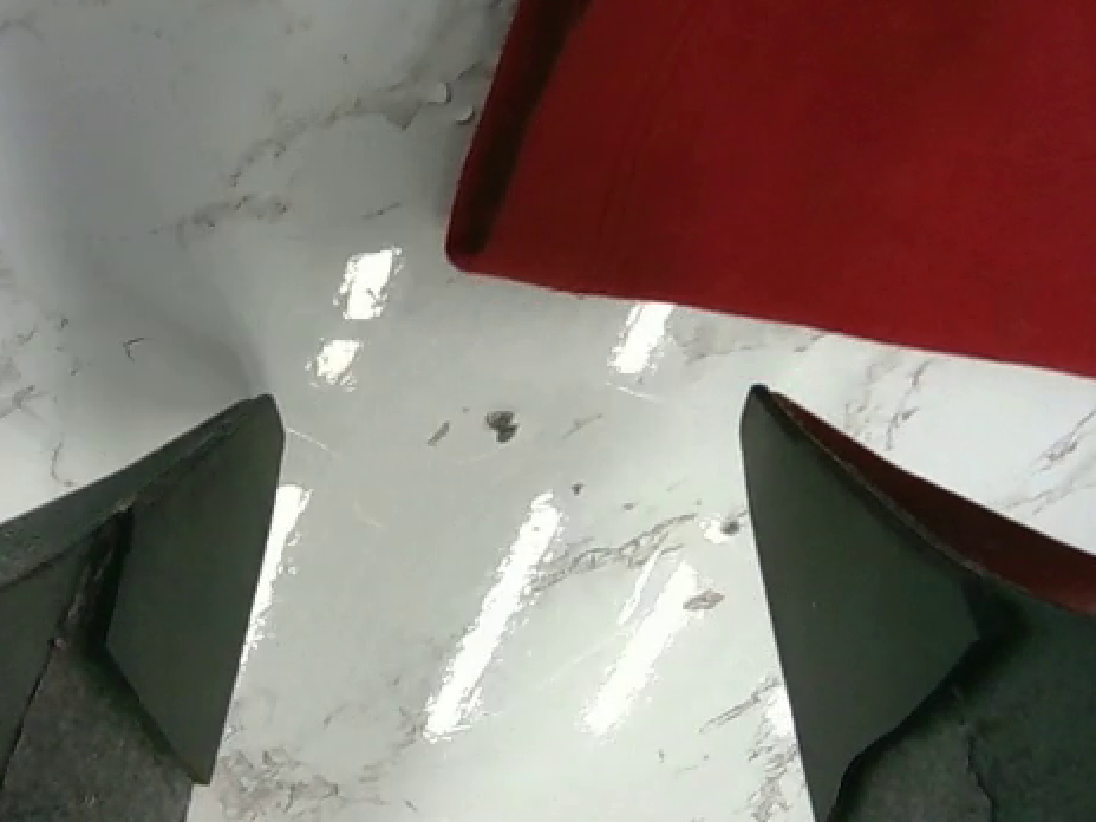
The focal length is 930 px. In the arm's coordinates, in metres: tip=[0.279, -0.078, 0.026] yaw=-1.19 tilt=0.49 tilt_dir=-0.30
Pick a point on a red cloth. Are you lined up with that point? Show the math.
Red cloth: at (884, 50)
Going straight down, the gripper lands at: (473, 360)
Gap right in the image ≈ 0.068 m
Gap up in the image ≈ 0.051 m
Image right, in the arm's axes = (cos(yaw), sin(yaw)) = (cos(-1.19), sin(-1.19)) = (0.372, -0.928)
Image up, in the arm's axes = (-sin(yaw), cos(yaw)) = (0.928, 0.372)
Move = gap right · image right + gap up · image up = 0.068 · (0.372, -0.928) + 0.051 · (0.928, 0.372) = (0.073, -0.044) m
Goal = tip + move = (0.279, -0.078) + (0.073, -0.044) = (0.352, -0.122) m
Distance to move = √(0.073² + (-0.044)²) = 0.085 m
Lined up (within 0.02 m)? 0.085 ≥ 0.02, so no
